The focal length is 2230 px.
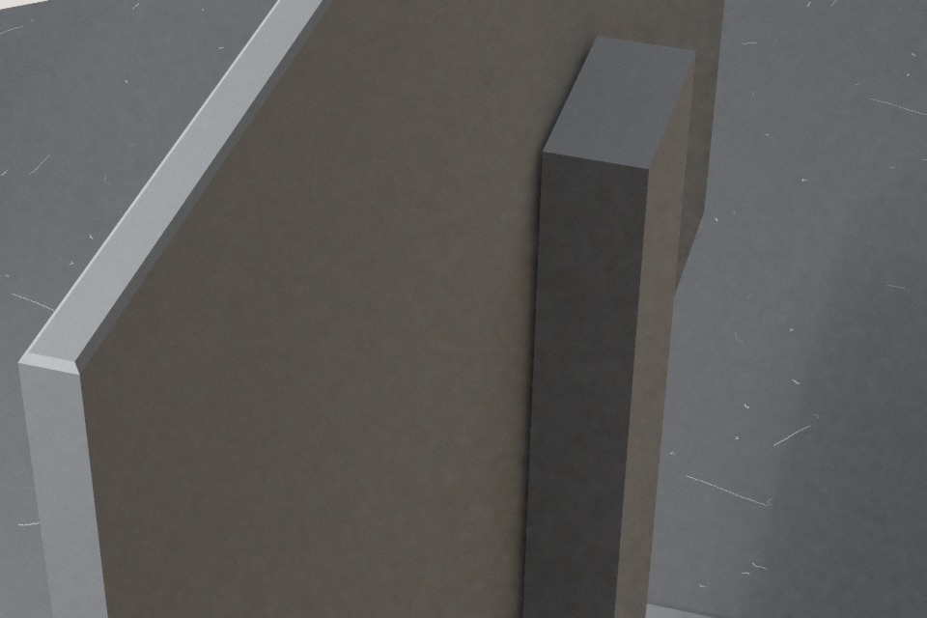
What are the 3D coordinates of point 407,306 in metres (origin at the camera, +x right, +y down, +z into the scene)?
(-0.010, 0.000, 0.418)

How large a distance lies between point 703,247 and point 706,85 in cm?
17.8

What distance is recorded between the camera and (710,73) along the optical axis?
800 millimetres

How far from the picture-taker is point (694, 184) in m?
0.814

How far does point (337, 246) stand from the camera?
36.4cm

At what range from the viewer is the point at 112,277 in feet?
0.914

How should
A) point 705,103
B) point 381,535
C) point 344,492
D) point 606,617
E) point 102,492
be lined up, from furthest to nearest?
1. point 705,103
2. point 606,617
3. point 381,535
4. point 344,492
5. point 102,492

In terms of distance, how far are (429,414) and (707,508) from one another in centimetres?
39.4

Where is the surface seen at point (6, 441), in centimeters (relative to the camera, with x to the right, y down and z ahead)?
(-17.6, 5.1, 85.5)

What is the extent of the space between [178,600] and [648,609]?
18.66 inches

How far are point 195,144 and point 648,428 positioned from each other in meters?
0.305

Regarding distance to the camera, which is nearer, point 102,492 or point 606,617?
point 102,492

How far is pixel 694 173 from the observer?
31.82 inches

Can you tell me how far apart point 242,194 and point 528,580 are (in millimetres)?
299

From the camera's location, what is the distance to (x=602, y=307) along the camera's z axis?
21.00 inches

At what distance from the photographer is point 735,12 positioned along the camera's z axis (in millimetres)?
1128

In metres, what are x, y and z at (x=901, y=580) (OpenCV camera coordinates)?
(0.158, 0.098, 0.802)

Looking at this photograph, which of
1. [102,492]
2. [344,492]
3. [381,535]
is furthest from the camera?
[381,535]

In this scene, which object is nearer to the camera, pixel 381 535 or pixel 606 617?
pixel 381 535

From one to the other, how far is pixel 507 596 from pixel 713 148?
0.481m

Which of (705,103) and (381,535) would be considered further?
(705,103)

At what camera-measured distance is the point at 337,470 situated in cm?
39.0

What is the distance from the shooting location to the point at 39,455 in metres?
0.275
